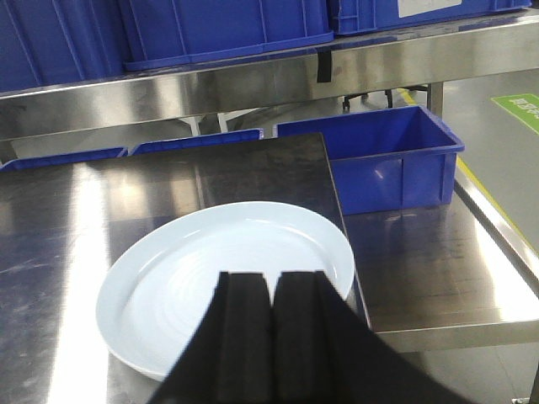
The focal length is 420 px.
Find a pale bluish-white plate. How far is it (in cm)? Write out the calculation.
Location: (156, 294)
Endpoints: (99, 330), (334, 225)
Apparent size = sqrt((334 - 99)**2 + (330 - 225)**2) = 257 px
Real size ~ 18.5 cm
Distance = focal length * real size / apparent size = 420 * 18.5 / 257 = 30.2 cm
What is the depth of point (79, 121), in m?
0.570
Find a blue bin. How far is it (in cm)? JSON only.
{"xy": [392, 156], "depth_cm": 108.9}
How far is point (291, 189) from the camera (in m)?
0.444
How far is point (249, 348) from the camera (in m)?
0.085
